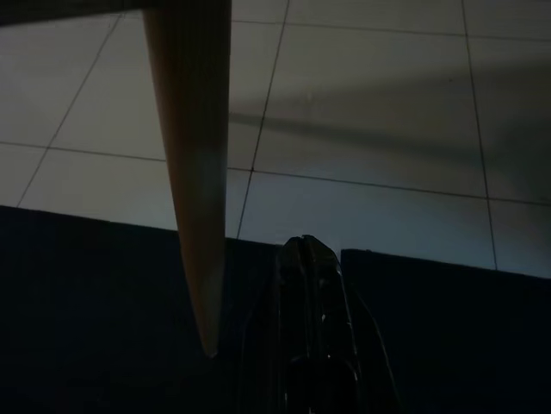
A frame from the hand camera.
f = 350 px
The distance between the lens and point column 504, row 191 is thirty-four inches.
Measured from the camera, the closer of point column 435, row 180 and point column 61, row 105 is point column 435, row 180.
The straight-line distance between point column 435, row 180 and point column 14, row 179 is forty-three inches.
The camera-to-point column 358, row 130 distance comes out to thirty-seven inches.
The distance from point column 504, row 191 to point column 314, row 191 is eighteen inches.
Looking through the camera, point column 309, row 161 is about thirty-six inches away.
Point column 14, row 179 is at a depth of thirty-seven inches.
